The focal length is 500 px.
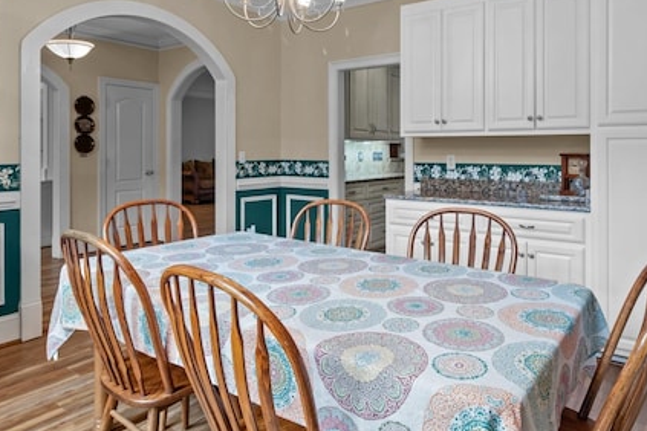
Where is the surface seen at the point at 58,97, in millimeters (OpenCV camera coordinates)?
(-2831, -1289, 5540)

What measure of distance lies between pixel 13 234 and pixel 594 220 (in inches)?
136

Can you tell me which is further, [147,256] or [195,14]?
[195,14]

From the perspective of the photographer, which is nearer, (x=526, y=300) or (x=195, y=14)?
(x=526, y=300)

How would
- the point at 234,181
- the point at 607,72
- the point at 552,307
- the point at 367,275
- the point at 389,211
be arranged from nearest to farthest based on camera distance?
the point at 552,307, the point at 367,275, the point at 607,72, the point at 389,211, the point at 234,181

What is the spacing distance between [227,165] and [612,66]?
10.1 ft

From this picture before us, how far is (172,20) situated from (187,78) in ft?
7.37

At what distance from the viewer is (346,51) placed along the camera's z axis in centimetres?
444

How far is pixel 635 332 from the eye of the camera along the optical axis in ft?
8.82

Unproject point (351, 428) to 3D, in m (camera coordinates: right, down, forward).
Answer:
(0.06, 0.46, 1.12)

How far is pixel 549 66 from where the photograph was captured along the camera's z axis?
2991 millimetres

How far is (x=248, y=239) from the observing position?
2.53 metres

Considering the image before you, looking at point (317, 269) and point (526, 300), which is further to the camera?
point (317, 269)

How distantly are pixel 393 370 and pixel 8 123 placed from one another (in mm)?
3068

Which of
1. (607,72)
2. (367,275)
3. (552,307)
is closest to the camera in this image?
(552,307)

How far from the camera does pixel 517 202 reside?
3052mm

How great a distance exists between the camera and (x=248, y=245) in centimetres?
237

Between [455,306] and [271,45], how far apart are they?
12.9 feet

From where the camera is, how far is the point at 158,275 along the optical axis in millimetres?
1809

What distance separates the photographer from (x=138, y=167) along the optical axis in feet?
20.5

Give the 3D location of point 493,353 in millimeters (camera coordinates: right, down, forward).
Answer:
(381, 307, 1120)

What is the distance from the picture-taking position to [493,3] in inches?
124

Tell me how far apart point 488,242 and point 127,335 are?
1.43 metres
